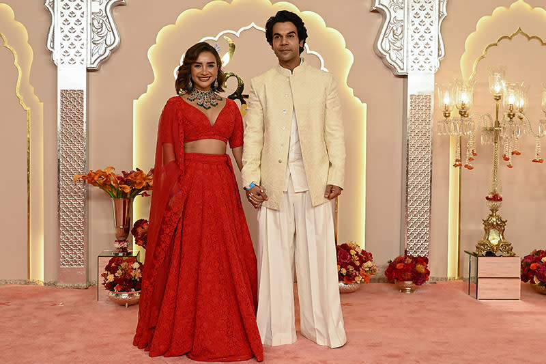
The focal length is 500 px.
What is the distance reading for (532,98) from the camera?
4484 mm

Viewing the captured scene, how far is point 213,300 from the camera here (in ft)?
8.75

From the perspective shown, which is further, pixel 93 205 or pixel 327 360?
pixel 93 205

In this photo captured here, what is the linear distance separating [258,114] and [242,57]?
1625mm

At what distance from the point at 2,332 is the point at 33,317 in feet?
1.08

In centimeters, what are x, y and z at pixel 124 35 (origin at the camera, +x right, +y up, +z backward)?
(-126, 124, -427)

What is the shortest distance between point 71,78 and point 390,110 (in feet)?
8.95

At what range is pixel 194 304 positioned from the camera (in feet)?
8.84

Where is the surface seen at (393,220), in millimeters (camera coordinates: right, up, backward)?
(1069, -345, -4465)

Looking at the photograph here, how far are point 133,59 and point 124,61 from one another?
0.08m

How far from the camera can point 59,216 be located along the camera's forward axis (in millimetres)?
4172

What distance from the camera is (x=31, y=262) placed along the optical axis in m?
4.29

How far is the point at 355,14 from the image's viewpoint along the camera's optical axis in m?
4.41

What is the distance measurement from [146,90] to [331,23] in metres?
1.70

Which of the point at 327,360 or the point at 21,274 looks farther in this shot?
the point at 21,274

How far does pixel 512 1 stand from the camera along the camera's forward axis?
449cm

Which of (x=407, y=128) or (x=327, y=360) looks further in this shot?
(x=407, y=128)

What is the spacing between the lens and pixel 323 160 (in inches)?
111

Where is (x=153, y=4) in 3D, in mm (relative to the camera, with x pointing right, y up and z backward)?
(-1020, 1511, -4285)

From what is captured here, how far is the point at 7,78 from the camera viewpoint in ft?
14.0

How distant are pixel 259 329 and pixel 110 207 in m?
2.05
